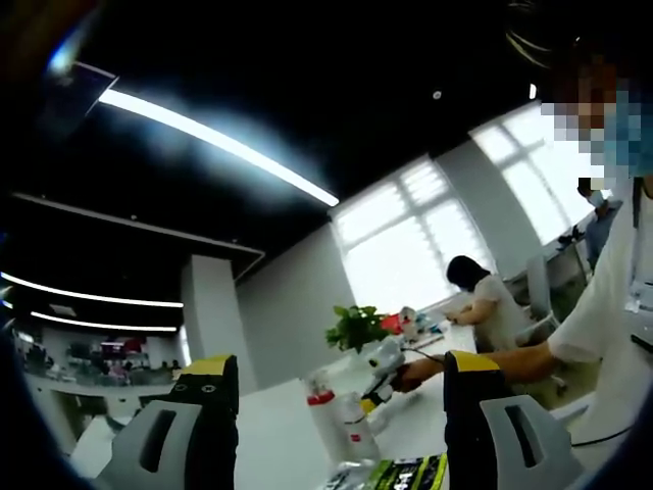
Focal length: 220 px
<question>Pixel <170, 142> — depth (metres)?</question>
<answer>1.50 m</answer>
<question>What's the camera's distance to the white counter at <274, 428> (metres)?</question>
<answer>0.41 m</answer>
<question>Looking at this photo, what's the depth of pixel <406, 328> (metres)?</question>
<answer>1.34 m</answer>
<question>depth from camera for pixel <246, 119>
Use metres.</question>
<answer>1.69 m</answer>
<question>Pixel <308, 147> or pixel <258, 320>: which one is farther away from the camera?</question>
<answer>pixel <258, 320></answer>
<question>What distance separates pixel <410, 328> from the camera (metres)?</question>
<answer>1.33 m</answer>
